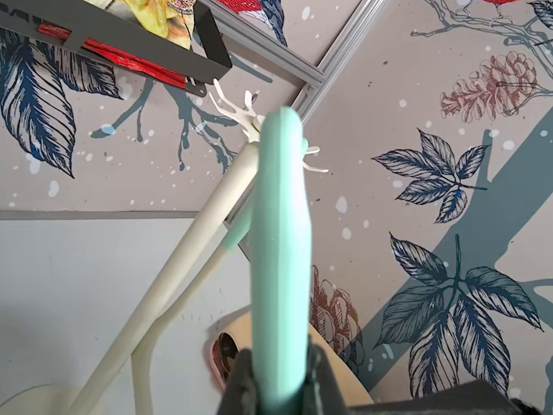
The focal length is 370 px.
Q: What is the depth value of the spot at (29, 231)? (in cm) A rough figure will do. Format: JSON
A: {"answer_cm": 59}
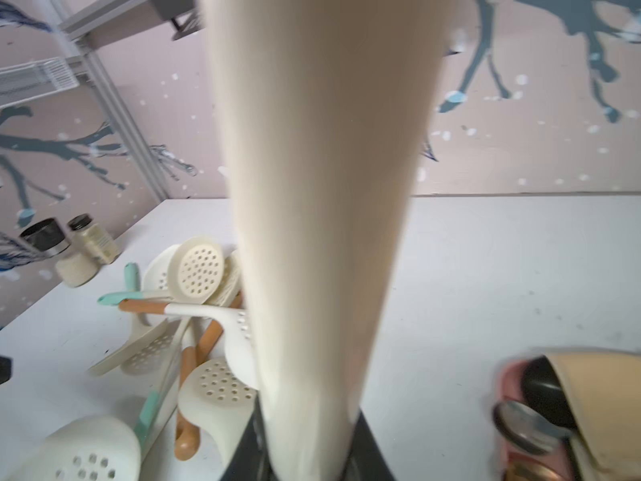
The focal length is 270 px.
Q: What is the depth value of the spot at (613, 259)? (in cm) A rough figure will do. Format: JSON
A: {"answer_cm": 34}
